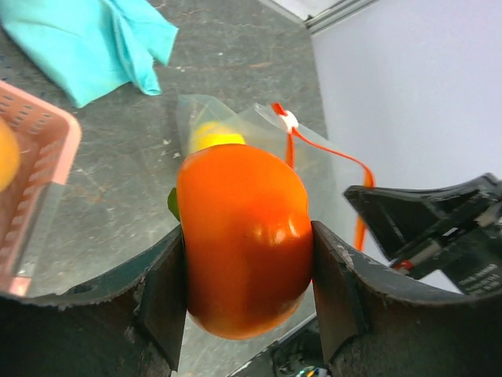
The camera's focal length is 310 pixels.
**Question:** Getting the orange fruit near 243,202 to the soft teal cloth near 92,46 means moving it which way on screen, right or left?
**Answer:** left

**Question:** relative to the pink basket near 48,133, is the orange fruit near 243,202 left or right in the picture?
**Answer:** right

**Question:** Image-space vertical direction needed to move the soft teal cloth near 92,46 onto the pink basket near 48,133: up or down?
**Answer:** down

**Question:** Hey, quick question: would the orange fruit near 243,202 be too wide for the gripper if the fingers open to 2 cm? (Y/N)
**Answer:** Y

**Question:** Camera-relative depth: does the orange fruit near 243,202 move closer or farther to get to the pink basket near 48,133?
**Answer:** farther

